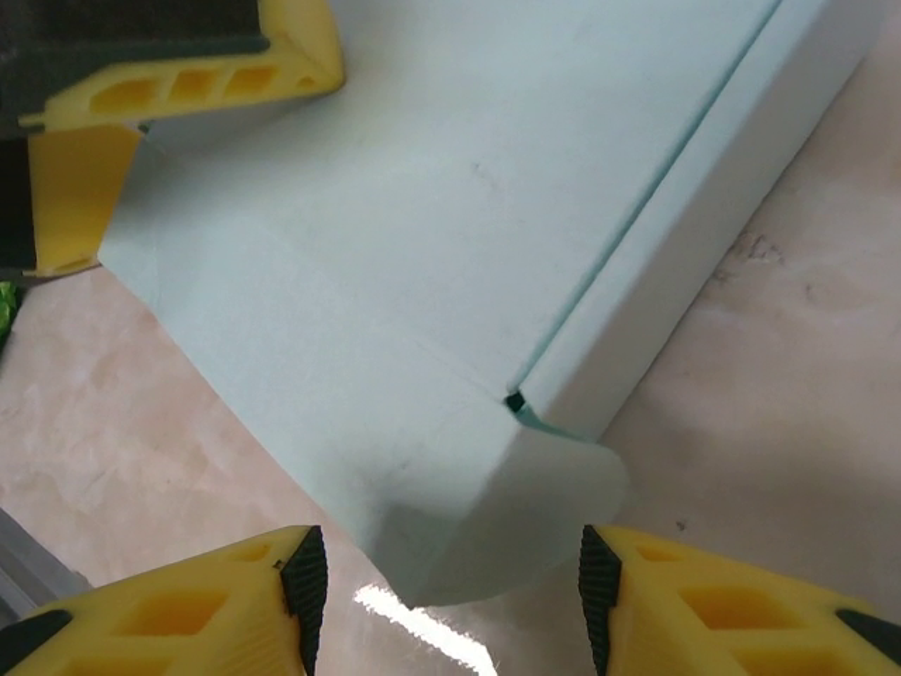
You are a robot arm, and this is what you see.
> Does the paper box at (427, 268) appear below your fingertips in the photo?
No.
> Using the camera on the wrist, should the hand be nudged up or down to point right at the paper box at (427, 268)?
Up.
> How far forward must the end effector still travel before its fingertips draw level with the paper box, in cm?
~2.7 cm.
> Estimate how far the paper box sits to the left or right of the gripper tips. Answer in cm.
Left by 0.5 cm.
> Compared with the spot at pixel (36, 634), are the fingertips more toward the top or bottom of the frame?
Top.
